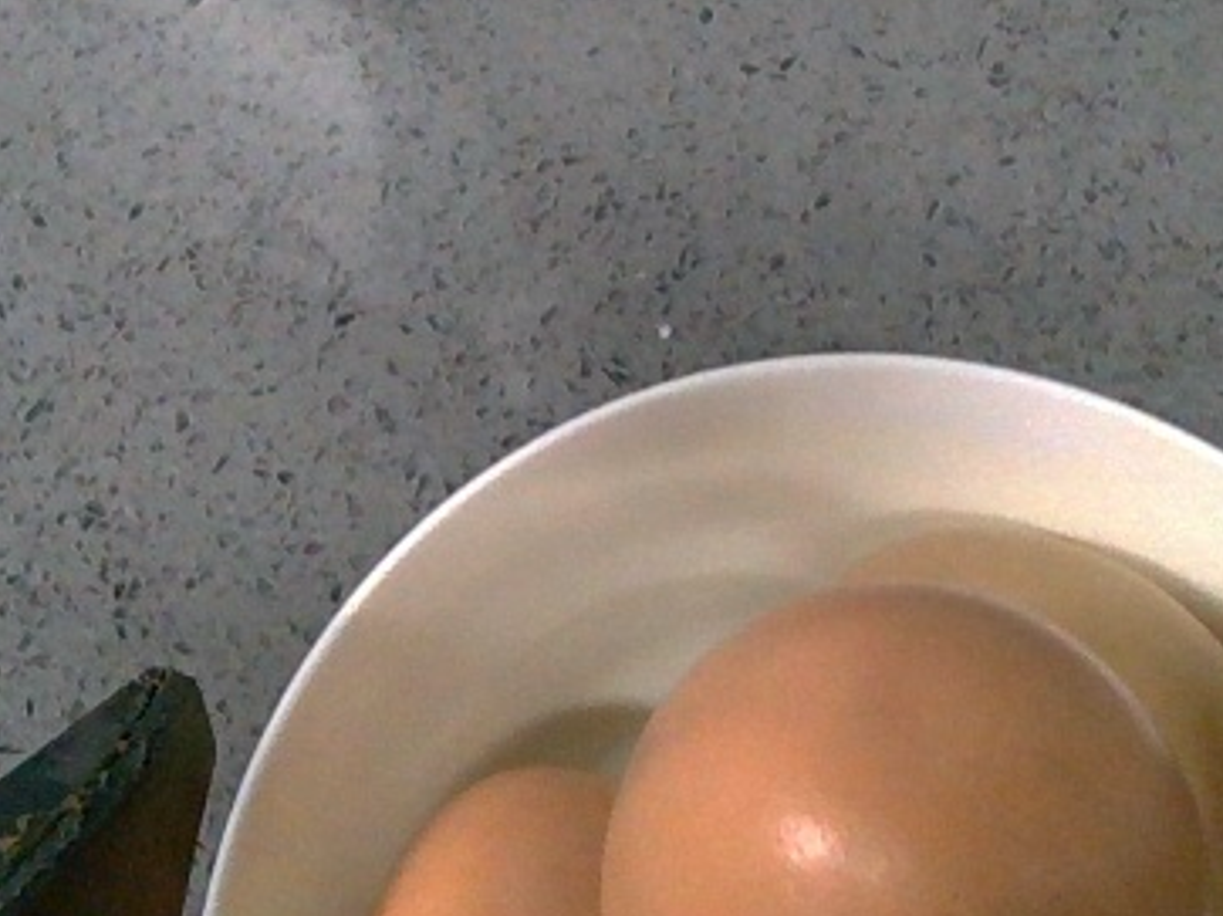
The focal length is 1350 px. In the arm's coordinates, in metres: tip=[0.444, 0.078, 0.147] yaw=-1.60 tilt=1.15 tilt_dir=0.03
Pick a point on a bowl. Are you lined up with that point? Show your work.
Bowl: at (521, 633)
Going straight down, the gripper lands at: (723, 712)
Error right in the picture ~ -0.023 m
Error up in the picture ~ 0.023 m
Picture right, in the arm's axes = (cos(yaw), sin(yaw)) = (cos(-1.60), sin(-1.60)) = (-0.029, -1.000)
Picture up, in the arm's axes = (-sin(yaw), cos(yaw)) = (1.000, -0.029)
Move = error right * picture right + error up * picture up = -0.023 * (-0.029, -1.000) + 0.023 * (1.000, -0.029) = (0.024, 0.022) m
Target = tip + move = (0.444, 0.078) + (0.024, 0.022) = (0.468, 0.100) m
Distance to move = sqrt(0.024**2 + 0.022**2) = 0.033 m
Lined up (within 0.02 m)? 0.033 >= 0.02, so no
